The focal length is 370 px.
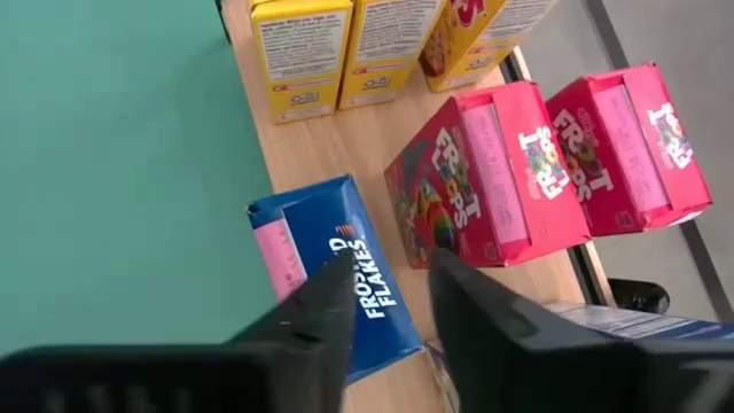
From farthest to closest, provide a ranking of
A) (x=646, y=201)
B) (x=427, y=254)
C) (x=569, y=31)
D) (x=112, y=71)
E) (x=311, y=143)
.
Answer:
(x=569, y=31) → (x=112, y=71) → (x=311, y=143) → (x=427, y=254) → (x=646, y=201)

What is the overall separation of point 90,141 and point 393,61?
236mm

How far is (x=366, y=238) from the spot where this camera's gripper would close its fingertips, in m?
0.03

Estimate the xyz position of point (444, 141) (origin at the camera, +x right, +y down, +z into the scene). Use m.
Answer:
(0.036, -0.029, 0.171)

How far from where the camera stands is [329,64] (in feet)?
0.65

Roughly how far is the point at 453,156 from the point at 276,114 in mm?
129

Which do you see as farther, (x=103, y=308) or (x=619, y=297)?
(x=619, y=297)

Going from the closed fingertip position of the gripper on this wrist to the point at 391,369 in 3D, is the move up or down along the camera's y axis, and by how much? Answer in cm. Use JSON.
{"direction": "down", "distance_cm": 9.0}

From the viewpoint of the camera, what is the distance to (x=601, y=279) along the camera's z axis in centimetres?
32.3

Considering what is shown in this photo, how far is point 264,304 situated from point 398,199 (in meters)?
0.13

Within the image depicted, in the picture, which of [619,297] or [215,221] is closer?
[215,221]

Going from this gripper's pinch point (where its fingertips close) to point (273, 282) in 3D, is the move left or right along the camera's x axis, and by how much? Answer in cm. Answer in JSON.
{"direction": "left", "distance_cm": 4.2}

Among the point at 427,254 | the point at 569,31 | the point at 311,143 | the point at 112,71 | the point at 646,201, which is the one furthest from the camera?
the point at 569,31

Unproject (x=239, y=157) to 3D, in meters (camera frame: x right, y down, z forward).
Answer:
(-0.099, -0.037, 0.296)

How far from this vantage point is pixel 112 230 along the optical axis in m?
0.27

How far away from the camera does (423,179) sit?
0.20 metres

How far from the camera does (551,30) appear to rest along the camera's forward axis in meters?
1.39

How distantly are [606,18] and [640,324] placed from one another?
1.69 metres

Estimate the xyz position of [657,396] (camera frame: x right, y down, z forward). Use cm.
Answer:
(3.0, 1.9, 3.8)

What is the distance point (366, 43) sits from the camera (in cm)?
18.7

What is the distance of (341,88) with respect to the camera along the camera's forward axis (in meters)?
0.24

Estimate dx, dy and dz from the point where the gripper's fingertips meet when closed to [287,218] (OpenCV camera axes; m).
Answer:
(-0.037, -0.014, 0.021)

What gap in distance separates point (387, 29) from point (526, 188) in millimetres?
99

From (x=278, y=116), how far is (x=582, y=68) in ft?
4.90

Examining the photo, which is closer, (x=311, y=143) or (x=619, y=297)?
(x=311, y=143)

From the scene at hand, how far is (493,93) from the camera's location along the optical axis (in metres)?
0.15

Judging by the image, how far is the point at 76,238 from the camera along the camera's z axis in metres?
0.27
